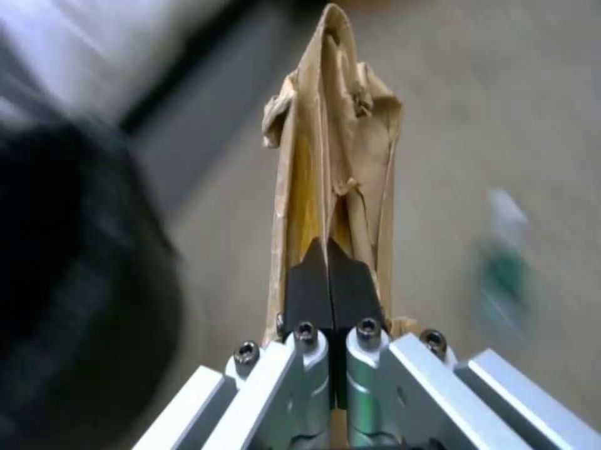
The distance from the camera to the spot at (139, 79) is 0.71 m.
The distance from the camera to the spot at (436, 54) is 0.89 m.
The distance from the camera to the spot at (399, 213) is 0.60 m.
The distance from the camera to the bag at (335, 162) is 0.14 m.
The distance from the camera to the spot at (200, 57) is 0.88 m.
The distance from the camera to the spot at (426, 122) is 0.73 m.
